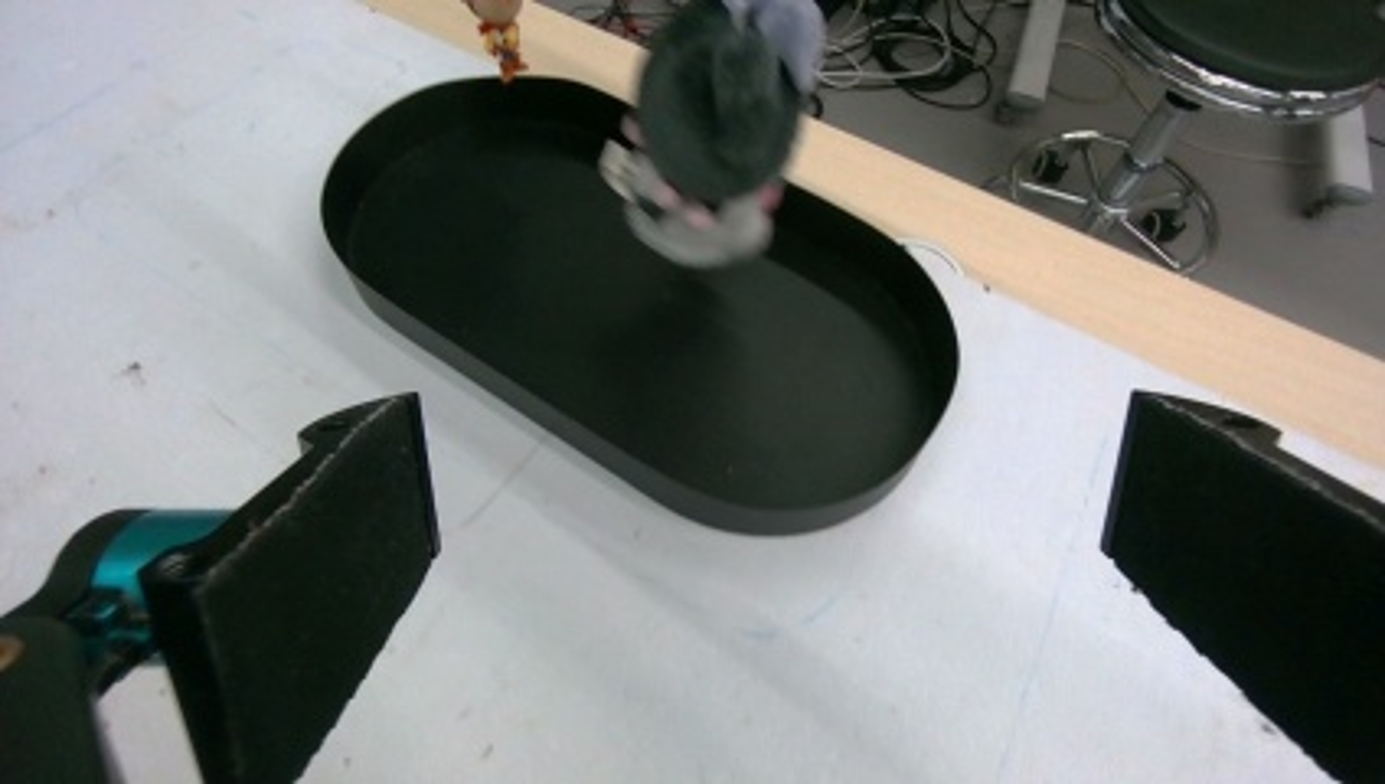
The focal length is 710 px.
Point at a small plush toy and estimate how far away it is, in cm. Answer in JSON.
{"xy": [730, 76], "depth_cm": 22.3}
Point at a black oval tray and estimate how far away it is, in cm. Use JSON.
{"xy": [746, 383], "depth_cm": 30.4}
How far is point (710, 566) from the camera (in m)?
0.264
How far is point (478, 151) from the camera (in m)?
0.370
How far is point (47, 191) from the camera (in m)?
0.345
